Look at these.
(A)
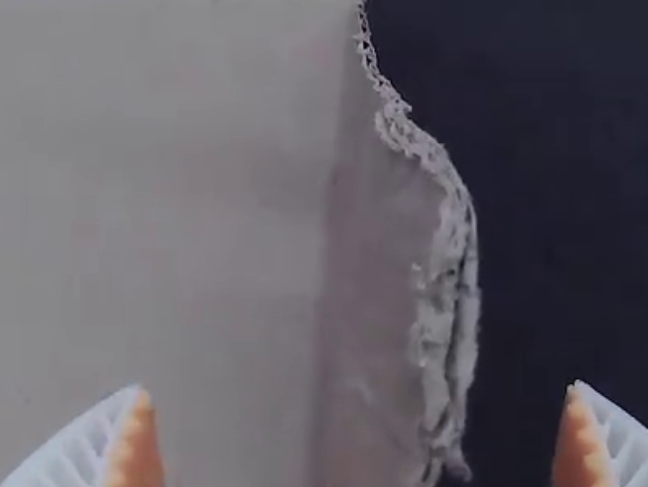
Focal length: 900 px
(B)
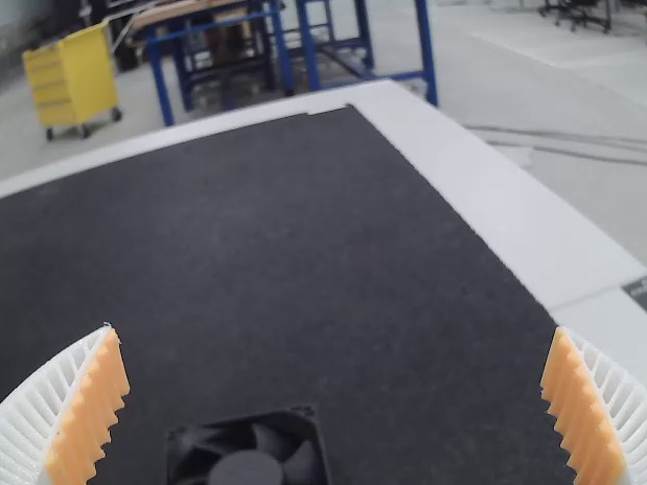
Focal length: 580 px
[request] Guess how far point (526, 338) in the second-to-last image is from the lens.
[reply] 0.259 meters
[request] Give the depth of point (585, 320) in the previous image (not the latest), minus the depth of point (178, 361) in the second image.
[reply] -0.181 meters
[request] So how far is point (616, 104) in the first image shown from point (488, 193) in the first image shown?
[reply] 0.052 meters
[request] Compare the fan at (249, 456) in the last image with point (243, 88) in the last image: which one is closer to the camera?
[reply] the fan at (249, 456) in the last image
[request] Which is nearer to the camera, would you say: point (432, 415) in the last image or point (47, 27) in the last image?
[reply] point (432, 415) in the last image
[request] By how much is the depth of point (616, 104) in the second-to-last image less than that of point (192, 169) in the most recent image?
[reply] 0.559 meters
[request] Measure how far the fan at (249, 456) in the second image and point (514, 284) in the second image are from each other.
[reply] 0.264 meters
